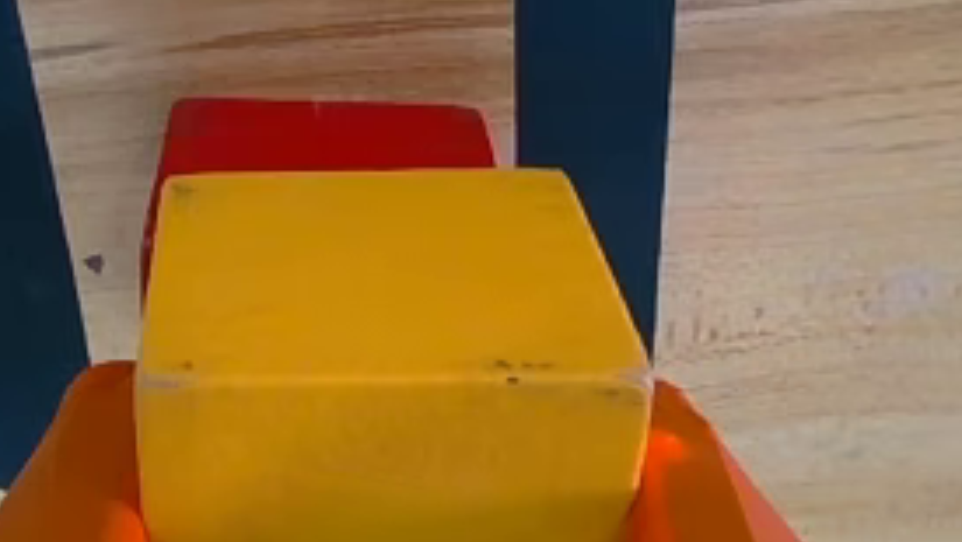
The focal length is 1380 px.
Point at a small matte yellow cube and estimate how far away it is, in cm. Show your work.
Location: (393, 393)
Edges: (141, 454), (641, 454)
Size in the image = 641 − 141 = 500 px
Physical size ≈ 4.1 cm
Depth = focal length × physical size / size in the image = 1380 × 4.1 / 500 = 11.3 cm
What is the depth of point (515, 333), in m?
0.113
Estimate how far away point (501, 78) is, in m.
0.177
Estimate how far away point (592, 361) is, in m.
0.111
